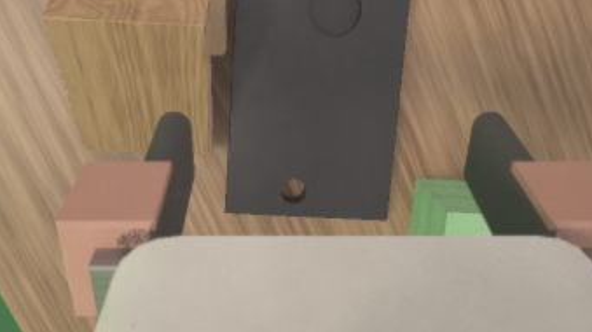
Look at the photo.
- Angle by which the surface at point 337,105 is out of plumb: 90°
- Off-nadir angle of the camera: 16°
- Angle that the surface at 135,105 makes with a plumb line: 49°
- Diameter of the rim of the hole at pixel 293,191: 0.014 m
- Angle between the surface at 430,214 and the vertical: 0°
